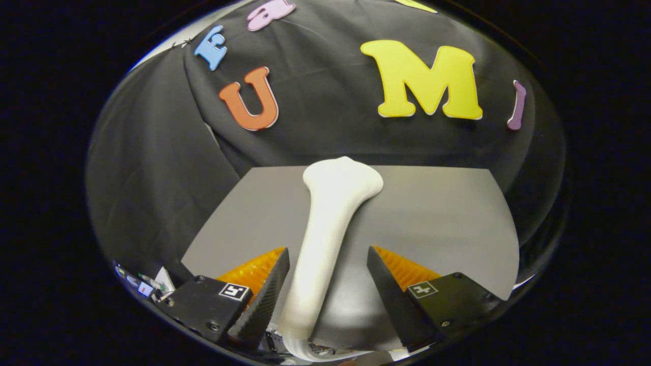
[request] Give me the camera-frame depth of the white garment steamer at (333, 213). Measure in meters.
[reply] 0.166 metres.
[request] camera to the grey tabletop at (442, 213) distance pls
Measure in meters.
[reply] 0.177 metres.
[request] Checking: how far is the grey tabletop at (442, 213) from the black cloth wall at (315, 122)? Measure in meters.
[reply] 0.506 metres.
